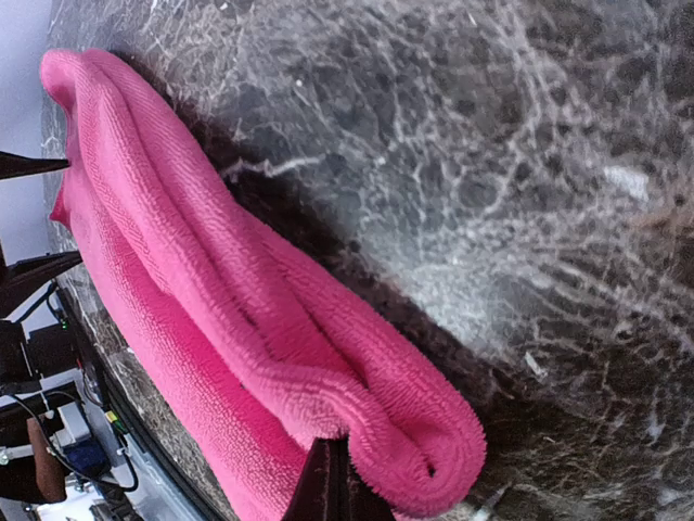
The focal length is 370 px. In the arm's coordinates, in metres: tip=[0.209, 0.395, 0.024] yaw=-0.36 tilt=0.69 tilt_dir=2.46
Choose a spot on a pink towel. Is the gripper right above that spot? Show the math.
Pink towel: at (266, 355)
Going straight down, the gripper lands at: (362, 429)
Gap right in the picture ≈ -0.013 m
Gap up in the picture ≈ 0.030 m
Picture right, in the arm's axes = (cos(yaw), sin(yaw)) = (cos(-0.36), sin(-0.36)) = (0.936, -0.352)
Picture up, in the arm's axes = (-sin(yaw), cos(yaw)) = (0.352, 0.936)
Move = gap right · picture right + gap up · picture up = -0.013 · (0.936, -0.352) + 0.030 · (0.352, 0.936) = (-0.002, 0.033) m
Goal = tip + move = (0.209, 0.395) + (-0.002, 0.033) = (0.207, 0.428) m
Distance to move = √((-0.002)² + 0.033²) = 0.033 m
Lined up (within 0.02 m)? 0.033 ≥ 0.02, so no
